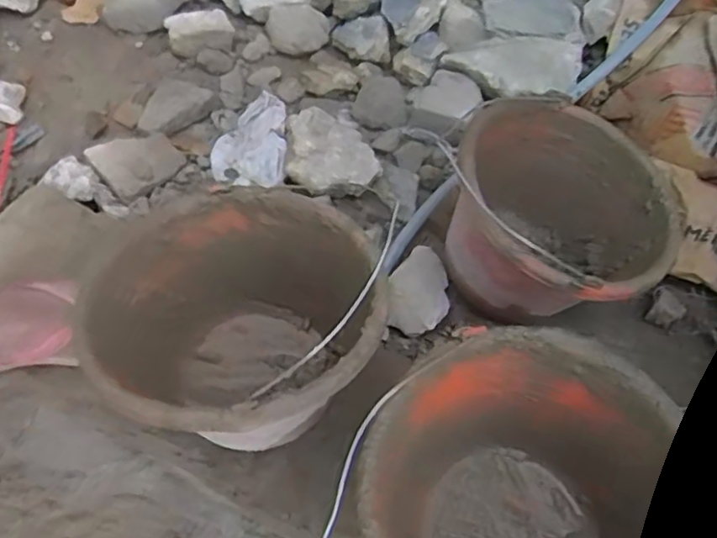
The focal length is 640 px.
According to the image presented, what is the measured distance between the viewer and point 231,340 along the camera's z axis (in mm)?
663

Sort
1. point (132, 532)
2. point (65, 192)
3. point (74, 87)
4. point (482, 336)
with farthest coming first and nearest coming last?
point (74, 87)
point (65, 192)
point (132, 532)
point (482, 336)

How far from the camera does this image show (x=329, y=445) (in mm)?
608

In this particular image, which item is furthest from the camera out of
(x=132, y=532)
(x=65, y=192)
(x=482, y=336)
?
(x=65, y=192)

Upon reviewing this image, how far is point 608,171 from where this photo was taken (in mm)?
714

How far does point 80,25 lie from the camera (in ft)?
3.305

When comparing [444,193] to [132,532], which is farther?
[444,193]

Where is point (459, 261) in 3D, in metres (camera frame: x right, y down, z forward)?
(0.110, -0.009, 0.698)

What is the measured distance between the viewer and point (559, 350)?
499 millimetres

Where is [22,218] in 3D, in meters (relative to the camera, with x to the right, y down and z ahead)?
(-0.406, -0.061, 0.771)

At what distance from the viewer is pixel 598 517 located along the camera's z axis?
0.555 meters

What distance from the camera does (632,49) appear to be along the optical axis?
909 millimetres

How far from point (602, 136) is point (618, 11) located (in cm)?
34.6

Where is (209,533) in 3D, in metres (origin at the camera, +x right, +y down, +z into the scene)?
(-0.140, 0.249, 0.603)

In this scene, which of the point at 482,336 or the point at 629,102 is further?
the point at 629,102

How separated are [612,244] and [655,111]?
249 mm

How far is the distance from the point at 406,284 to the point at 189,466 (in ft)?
0.977

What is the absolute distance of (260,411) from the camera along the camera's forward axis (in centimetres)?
45.8

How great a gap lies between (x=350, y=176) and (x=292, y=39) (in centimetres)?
28.2

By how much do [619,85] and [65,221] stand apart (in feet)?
2.466

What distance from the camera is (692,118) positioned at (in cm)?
84.3

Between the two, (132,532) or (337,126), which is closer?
(132,532)

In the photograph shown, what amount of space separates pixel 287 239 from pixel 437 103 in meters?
0.372
